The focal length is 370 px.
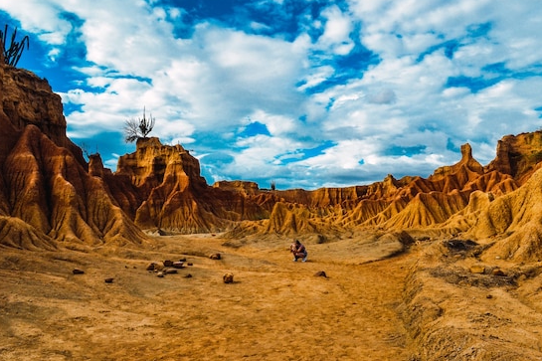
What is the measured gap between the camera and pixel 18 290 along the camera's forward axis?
39.1 feet

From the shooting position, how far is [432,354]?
24.3 ft

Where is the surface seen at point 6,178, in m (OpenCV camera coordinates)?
(-19.99, -0.15, 28.06)

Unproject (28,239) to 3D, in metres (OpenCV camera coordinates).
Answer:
(-12.87, 3.11, 19.76)

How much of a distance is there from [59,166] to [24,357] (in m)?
26.3

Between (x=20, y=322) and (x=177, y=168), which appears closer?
(x=20, y=322)

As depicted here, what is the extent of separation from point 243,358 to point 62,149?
3027cm

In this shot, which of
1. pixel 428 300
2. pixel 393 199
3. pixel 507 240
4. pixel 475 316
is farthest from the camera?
pixel 393 199

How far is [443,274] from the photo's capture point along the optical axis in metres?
14.0

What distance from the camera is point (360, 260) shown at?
26334 millimetres

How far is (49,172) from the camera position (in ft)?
100

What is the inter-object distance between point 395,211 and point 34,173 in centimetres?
5375

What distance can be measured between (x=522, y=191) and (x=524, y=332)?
18.4 metres

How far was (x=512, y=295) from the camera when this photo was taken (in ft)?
34.5

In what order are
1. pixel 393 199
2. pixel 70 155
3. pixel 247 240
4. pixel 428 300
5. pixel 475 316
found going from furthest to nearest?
pixel 393 199
pixel 247 240
pixel 70 155
pixel 428 300
pixel 475 316

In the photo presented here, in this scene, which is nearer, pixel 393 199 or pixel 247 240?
pixel 247 240

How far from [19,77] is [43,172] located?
14.7m

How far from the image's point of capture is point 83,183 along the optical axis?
106 ft

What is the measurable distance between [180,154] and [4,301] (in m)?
66.2

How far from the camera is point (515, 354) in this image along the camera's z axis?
230 inches

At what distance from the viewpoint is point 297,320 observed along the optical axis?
450 inches

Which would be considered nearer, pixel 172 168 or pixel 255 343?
pixel 255 343

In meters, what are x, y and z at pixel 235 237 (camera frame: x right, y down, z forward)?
(-4.66, 7.38, 48.25)
